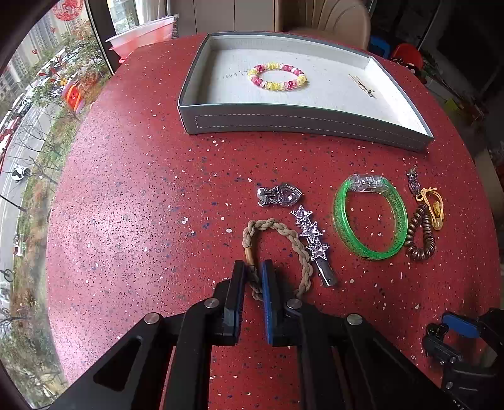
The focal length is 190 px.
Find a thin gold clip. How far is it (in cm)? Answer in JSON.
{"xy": [362, 84], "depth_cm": 21.8}
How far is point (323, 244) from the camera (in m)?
0.137
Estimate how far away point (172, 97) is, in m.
0.184
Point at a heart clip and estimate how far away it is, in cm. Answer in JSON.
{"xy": [280, 195], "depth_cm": 14.4}
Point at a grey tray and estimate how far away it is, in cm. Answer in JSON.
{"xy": [283, 122], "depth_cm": 15.6}
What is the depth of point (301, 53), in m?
0.236
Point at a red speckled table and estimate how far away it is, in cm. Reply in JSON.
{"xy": [141, 205], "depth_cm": 13.9}
